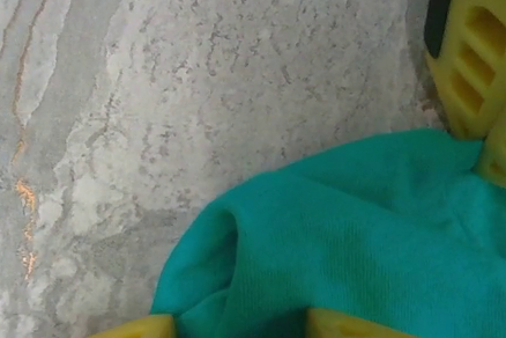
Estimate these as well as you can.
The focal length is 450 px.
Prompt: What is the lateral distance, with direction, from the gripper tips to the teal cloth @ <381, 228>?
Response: For the teal cloth @ <381, 228>: 0.032 meters right.

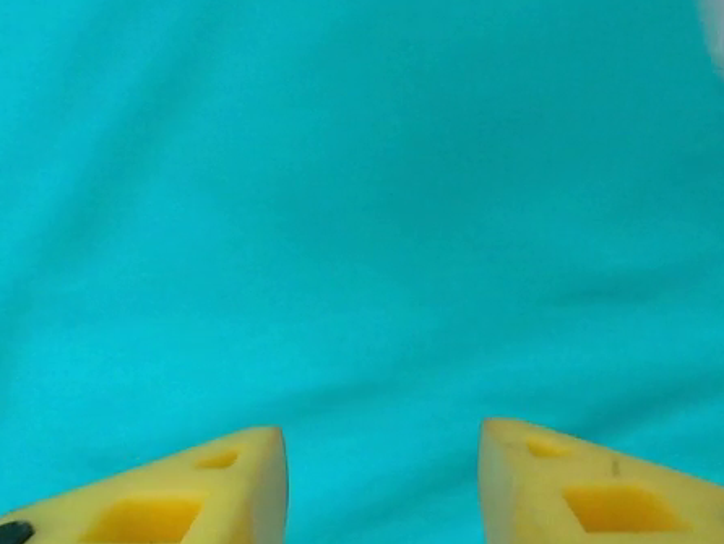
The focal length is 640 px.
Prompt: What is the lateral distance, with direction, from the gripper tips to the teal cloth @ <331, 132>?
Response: For the teal cloth @ <331, 132>: 0.013 meters left.

